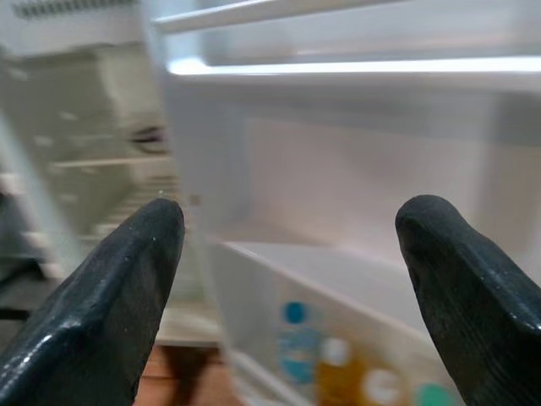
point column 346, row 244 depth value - 37.2 cm.
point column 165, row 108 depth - 35.2 cm.
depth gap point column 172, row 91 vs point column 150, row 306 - 27.2 cm.
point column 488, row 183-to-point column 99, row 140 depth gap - 47.7 cm.
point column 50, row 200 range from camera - 68.9 cm.
